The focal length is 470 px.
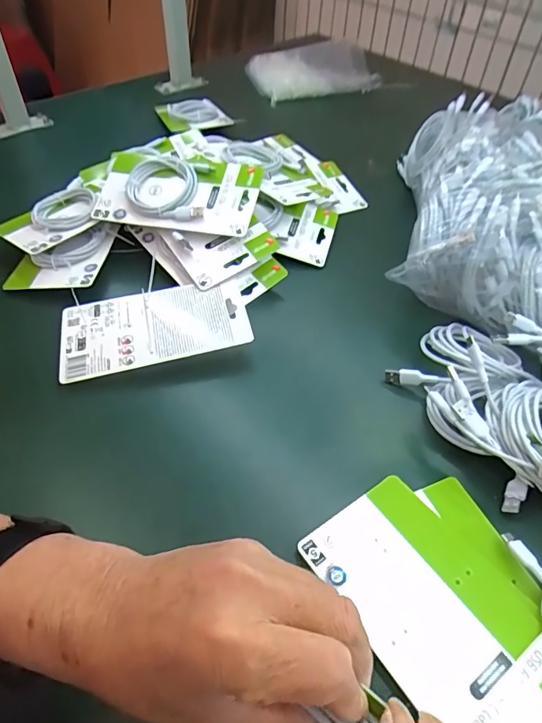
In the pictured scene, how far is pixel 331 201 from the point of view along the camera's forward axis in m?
0.598

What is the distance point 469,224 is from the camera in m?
0.437

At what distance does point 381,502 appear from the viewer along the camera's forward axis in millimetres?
359

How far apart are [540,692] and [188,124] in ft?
2.369

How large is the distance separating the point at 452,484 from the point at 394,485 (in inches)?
1.95

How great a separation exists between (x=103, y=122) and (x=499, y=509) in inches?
32.78

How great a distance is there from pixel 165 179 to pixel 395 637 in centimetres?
49.1

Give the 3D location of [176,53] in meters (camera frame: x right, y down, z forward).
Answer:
(-0.163, -0.534, 0.821)

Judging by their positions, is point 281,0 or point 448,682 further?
point 281,0

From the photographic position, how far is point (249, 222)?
1.669 ft

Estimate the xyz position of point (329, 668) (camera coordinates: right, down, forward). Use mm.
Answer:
(22, 116, 179)

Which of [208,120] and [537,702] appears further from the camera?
[208,120]

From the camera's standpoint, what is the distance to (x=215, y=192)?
52.3cm

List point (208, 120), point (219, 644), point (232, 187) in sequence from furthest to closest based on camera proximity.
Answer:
1. point (208, 120)
2. point (232, 187)
3. point (219, 644)

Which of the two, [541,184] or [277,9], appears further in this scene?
[277,9]

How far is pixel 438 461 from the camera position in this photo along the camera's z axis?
1.366ft

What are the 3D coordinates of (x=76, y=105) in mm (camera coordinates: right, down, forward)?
(-324, -426, 789)

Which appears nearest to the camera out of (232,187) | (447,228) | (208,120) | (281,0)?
(447,228)

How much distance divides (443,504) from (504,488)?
52 millimetres

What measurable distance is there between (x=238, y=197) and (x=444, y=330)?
259 mm

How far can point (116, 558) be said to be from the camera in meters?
0.242

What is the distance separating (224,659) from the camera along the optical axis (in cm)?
17.4

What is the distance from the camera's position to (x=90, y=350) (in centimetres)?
45.7
